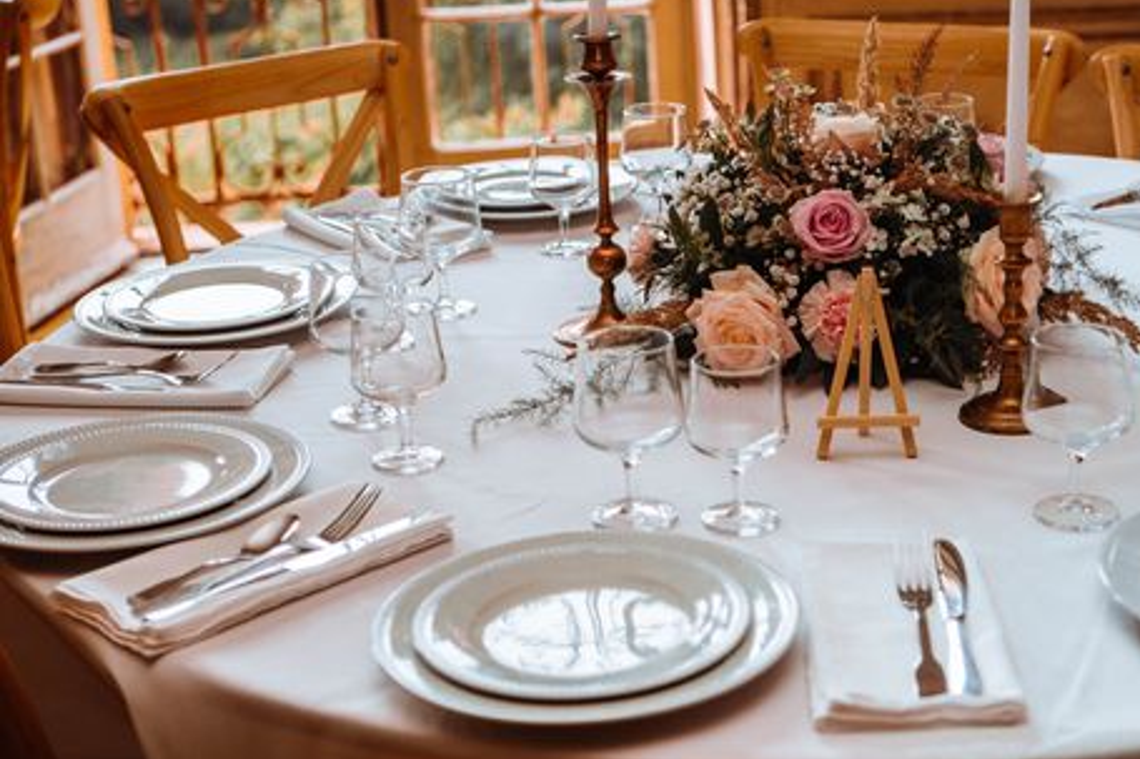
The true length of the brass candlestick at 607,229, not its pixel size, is 0.9 ft.
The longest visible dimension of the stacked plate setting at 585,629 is 0.9 ft.
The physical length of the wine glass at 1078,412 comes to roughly 0.5 ft.
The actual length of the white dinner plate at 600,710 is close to 0.9 ft.
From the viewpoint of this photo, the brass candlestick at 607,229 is 8.0 ft away.
